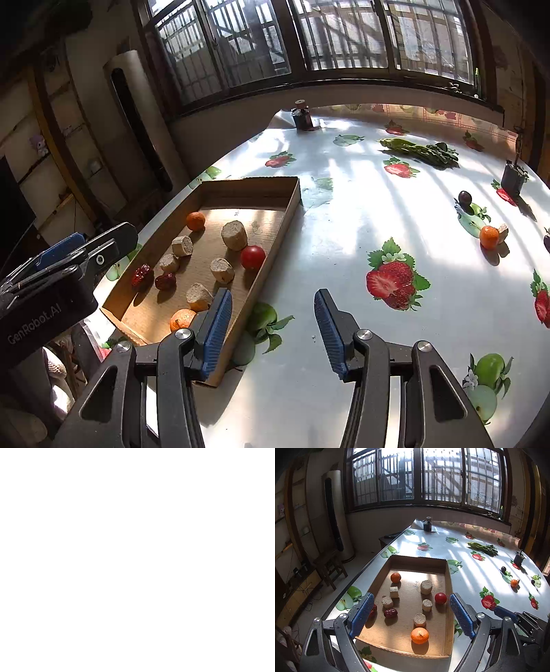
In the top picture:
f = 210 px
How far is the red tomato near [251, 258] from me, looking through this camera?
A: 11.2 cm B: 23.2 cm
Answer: B
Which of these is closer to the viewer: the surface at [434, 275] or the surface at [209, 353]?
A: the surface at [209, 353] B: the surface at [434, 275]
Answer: A
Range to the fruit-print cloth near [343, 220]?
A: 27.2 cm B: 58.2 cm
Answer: A
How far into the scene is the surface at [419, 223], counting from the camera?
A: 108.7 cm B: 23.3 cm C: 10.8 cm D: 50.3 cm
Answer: B
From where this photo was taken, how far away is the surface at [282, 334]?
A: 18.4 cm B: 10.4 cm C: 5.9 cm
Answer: A
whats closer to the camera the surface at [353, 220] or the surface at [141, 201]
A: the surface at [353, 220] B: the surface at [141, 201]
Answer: A
